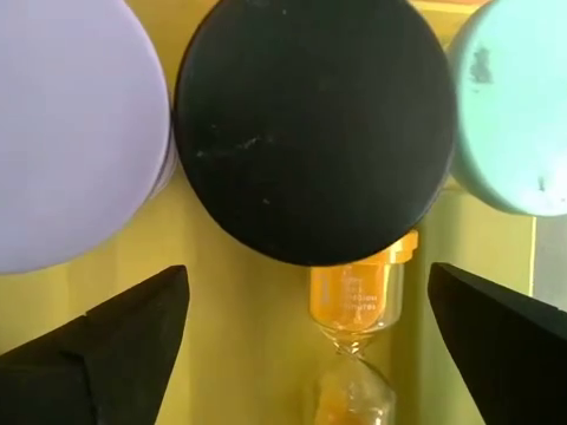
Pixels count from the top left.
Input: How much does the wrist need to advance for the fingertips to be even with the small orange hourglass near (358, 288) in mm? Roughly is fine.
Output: approx. 21 millimetres
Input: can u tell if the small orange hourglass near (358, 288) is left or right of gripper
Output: right
